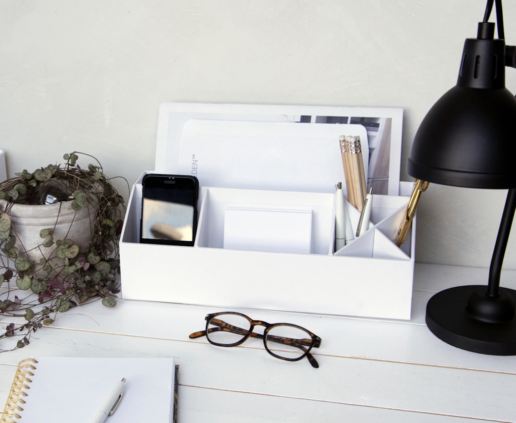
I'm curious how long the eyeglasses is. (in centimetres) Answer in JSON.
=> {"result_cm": 14.3}
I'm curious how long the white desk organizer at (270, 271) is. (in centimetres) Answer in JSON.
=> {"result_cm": 34.4}
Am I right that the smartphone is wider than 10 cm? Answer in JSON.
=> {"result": false}
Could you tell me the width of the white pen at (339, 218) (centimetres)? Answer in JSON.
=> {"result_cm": 1.3}
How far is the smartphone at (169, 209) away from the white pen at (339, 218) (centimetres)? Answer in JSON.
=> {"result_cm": 21.1}
